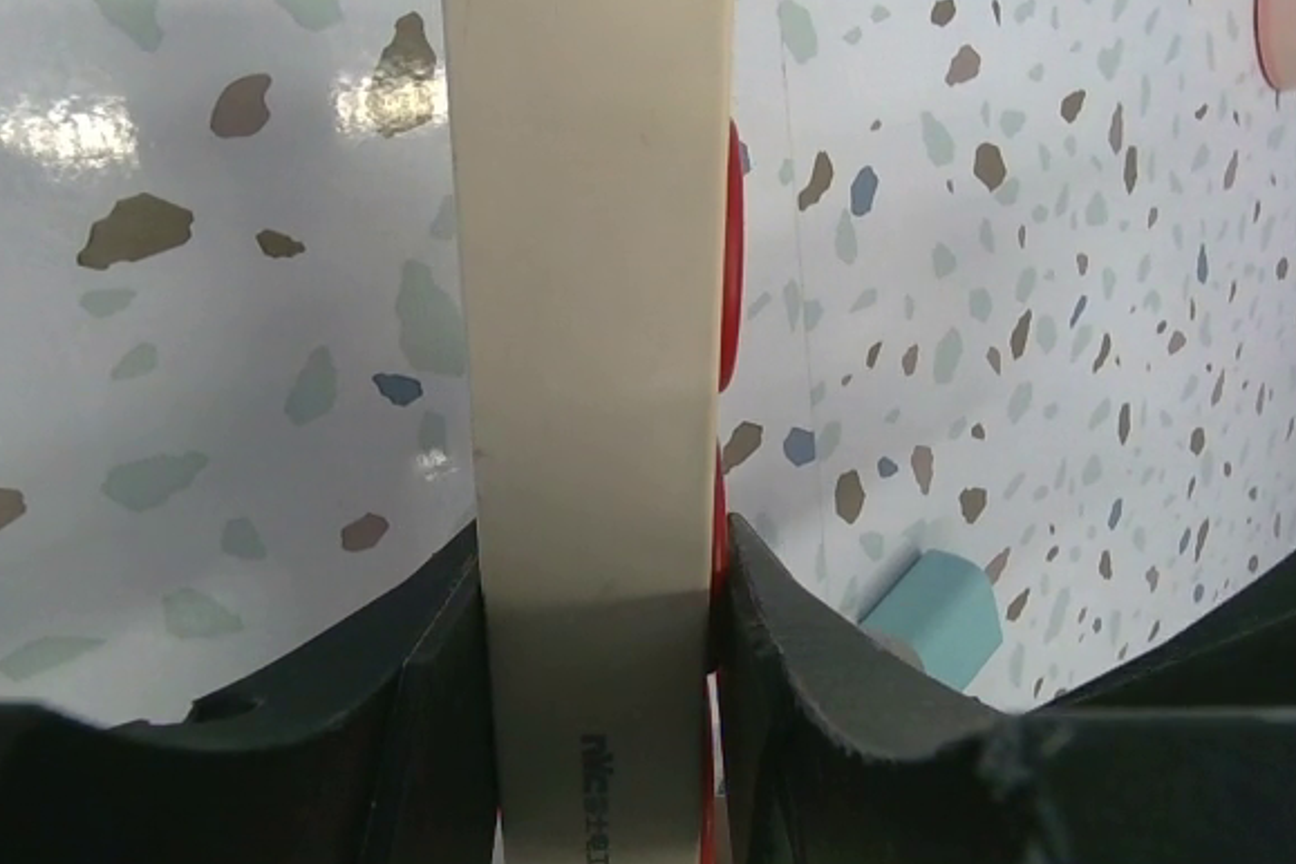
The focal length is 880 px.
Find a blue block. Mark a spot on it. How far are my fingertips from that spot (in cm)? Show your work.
Where the fingertips would meet: at (615, 525), depth ~ 14.8 cm
Blue block: at (941, 609), depth ~ 29.4 cm
Forward = object depth - fingertip depth = 29.4 - 14.8 = 14.6 cm
Right of the fingertips ~ 10.2 cm
Down from the fingertips ~ 5.3 cm
Distance = sqrt(forward**2 + right**2 + down**2) = sqrt(14.6**2 + 10.2**2 + 5.3**2) = 18.6 cm
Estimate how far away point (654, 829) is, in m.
0.12
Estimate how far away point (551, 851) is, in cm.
12.1
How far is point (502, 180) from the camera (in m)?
0.09
